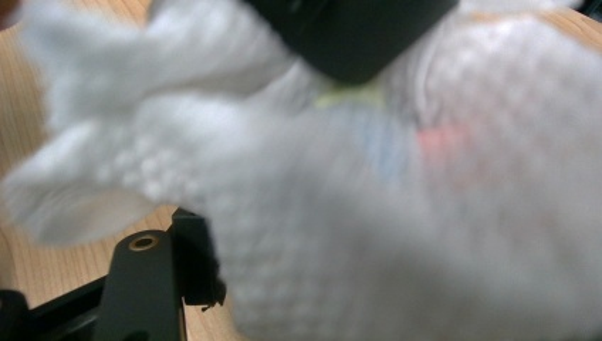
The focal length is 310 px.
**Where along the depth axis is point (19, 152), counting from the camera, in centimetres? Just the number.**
16.9

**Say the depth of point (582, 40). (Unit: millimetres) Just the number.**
260

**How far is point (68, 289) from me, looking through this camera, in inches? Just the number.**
5.1

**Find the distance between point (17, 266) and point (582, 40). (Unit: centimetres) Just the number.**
41.3

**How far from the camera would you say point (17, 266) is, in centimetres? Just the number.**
13.5

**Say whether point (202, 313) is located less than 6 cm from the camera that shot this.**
no

